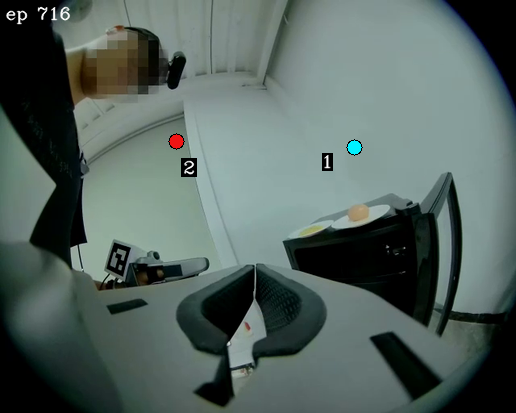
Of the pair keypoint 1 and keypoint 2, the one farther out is keypoint 2.
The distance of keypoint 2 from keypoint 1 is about 61.4 inches.
